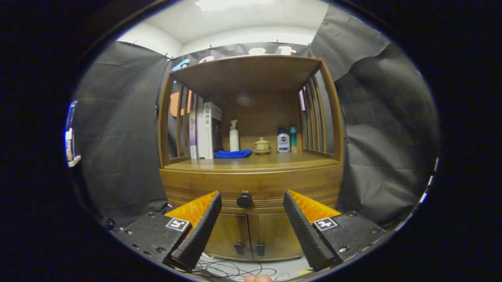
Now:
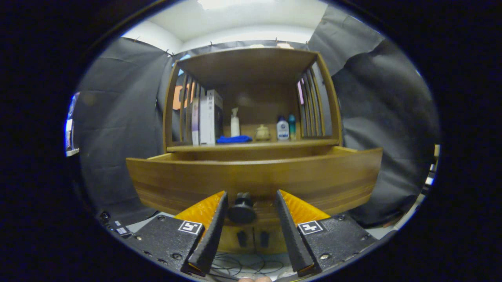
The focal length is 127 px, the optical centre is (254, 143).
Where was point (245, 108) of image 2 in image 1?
[245, 119]
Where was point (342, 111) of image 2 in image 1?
[346, 119]
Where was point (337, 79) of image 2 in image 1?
[341, 85]
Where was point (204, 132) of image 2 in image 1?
[201, 146]
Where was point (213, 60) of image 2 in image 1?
[211, 69]
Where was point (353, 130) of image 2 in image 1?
[356, 138]
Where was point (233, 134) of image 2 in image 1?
[232, 147]
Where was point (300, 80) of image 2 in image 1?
[302, 89]
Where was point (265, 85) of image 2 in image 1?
[265, 94]
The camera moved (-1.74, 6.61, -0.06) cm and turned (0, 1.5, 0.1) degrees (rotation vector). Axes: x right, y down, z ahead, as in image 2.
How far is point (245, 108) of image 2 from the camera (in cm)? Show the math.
In image 1: (245, 119)
Lens distortion: too large to triangulate
Depth by eye ≈ 62.2 cm
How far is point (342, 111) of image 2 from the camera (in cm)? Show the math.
In image 1: (346, 119)
Lens distortion: too large to triangulate
Depth by eye ≈ 76.2 cm
